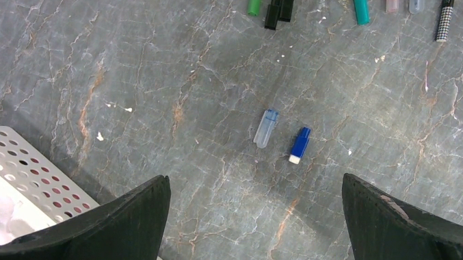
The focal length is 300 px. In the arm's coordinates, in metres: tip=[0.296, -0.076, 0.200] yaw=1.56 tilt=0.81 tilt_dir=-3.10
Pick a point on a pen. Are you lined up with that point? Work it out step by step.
Pen: at (444, 37)
Spot straight below the gripper: (265, 148)
Gap right in the image ≈ 0.196 m
Gap up in the image ≈ 0.121 m
Image right, in the arm's axes = (cos(yaw), sin(yaw)) = (cos(1.56), sin(1.56)) = (0.011, 1.000)
Image up, in the arm's axes = (-sin(yaw), cos(yaw)) = (-1.000, 0.011)
Move = gap right * image right + gap up * image up = 0.196 * (0.011, 1.000) + 0.121 * (-1.000, 0.011) = (-0.119, 0.197) m
Target = tip + move = (0.296, -0.076) + (-0.119, 0.197) = (0.177, 0.121) m
Distance to move = sqrt((-0.119)^2 + 0.197^2) = 0.230 m
Lined up (within 0.02 m)? 0.230 >= 0.02, so no
